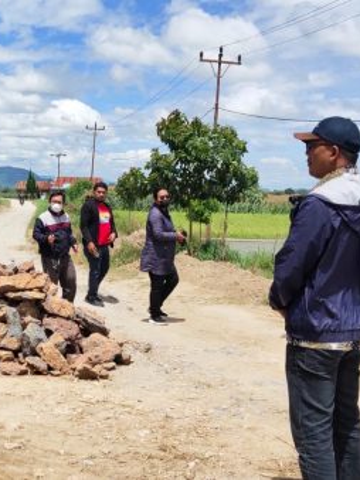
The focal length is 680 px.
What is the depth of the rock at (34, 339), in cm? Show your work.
Opposite edges: (32, 322), (32, 354)
Physical span ≈ 30.5 cm
Span in pixels = 354 - 322 = 32 px
Distance from the camera = focal length * physical span / span in pixels = 680 * 30.5 / 32 = 648.1 cm
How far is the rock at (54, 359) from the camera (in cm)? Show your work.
Opposite edges: (41, 342), (64, 372)
Physical span ≈ 34.2 cm
Span in pixels = sqrt((64 - 41)^2 + (372 - 342)^2) = 38 px
Distance from the camera = focal length * physical span / span in pixels = 680 * 34.2 / 38 = 612.0 cm
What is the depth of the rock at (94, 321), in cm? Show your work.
Opposite edges: (74, 312), (109, 330)
Physical span ≈ 41.5 cm
Span in pixels = sqrt((109 - 74)^2 + (330 - 312)^2) = 39 px
Distance from the camera = focal length * physical span / span in pixels = 680 * 41.5 / 39 = 723.6 cm
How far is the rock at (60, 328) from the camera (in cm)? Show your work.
Opposite edges: (42, 319), (81, 335)
Physical span ≈ 42.1 cm
Span in pixels = sqrt((81 - 42)^2 + (335 - 319)^2) = 42 px
Distance from the camera = focal length * physical span / span in pixels = 680 * 42.1 / 42 = 681.6 cm
